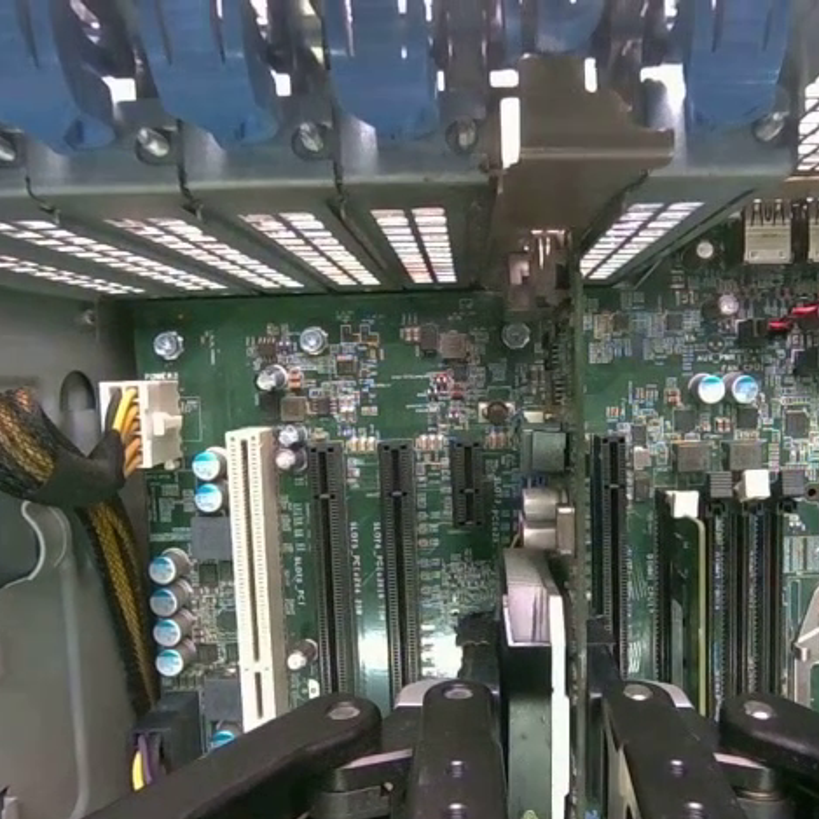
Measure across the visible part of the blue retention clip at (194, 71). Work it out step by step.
Actual size ≈ 1.2 cm
Edge pixels: (155, 83), (263, 52)
Size in pixels = sqrt((263 - 155)^2 + (83 - 52)^2) = 112 px
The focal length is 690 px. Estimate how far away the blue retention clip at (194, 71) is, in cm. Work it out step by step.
Distance = focal length * actual size / size in pixels = 690 * 1.2 / 112 = 7.4 cm
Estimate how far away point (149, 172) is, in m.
0.09
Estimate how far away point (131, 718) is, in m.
0.20
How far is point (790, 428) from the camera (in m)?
0.20
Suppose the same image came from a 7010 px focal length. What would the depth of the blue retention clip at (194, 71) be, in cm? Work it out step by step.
Distance = focal length * actual size / size in pixels = 7010 * 1.2 / 112 = 75.1 cm
